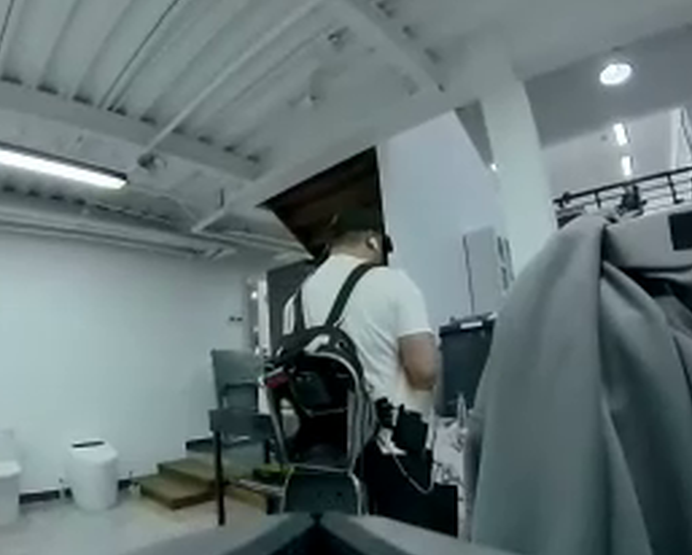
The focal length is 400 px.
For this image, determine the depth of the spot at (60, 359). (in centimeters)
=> 312 cm
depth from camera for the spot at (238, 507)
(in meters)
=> 2.78 m
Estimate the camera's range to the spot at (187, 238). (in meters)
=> 4.03 m
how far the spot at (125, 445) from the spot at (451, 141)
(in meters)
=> 4.34 m
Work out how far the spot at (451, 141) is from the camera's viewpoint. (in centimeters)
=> 389 cm
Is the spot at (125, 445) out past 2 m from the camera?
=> yes
